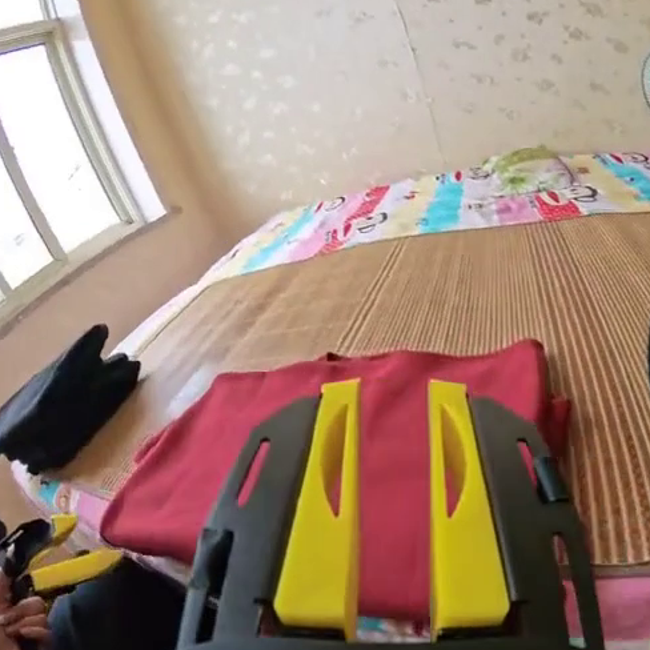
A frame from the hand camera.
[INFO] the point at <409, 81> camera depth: 148.0 centimeters
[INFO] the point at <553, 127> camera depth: 131.4 centimeters
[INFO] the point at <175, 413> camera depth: 64.7 centimeters
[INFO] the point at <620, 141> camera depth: 119.8 centimeters
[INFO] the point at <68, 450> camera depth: 68.1 centimeters
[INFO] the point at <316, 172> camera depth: 188.0 centimeters
